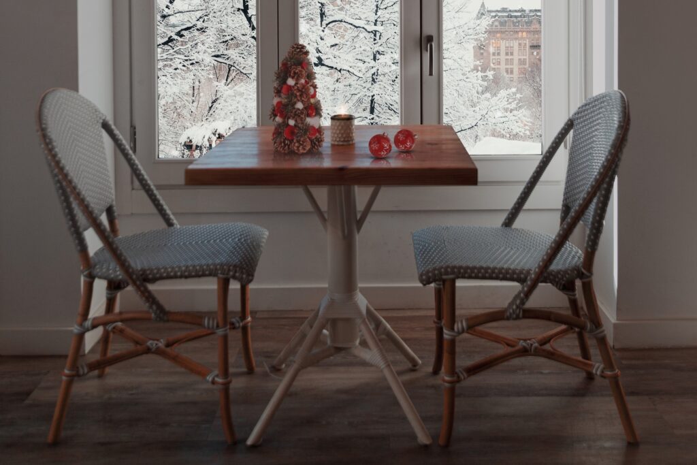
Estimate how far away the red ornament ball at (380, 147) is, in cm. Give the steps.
Endpoints: (380, 133), (380, 158)
Physical size: about 6.6 cm
Size in pixels = 158 - 133 = 25 px
Focal length: about 880 px
Distance from the camera = focal length * physical size / size in pixels = 880 * 6.6 / 25 = 232.3 cm
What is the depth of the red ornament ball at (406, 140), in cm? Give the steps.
Endpoints: (405, 128), (405, 152)
Physical size: about 6.6 cm
Size in pixels = 152 - 128 = 24 px
Distance from the camera = focal length * physical size / size in pixels = 880 * 6.6 / 24 = 242.0 cm
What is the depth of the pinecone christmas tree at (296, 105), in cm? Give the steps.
Endpoints: (292, 44), (298, 154)
Physical size: about 29.8 cm
Size in pixels = sqrt((298 - 292)^2 + (154 - 44)^2) = 110 px
Distance from the camera = focal length * physical size / size in pixels = 880 * 29.8 / 110 = 238.4 cm
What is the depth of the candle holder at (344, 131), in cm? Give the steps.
Endpoints: (342, 113), (342, 144)
Physical size: about 9.1 cm
Size in pixels = 144 - 113 = 31 px
Distance from the camera = focal length * physical size / size in pixels = 880 * 9.1 / 31 = 258.3 cm
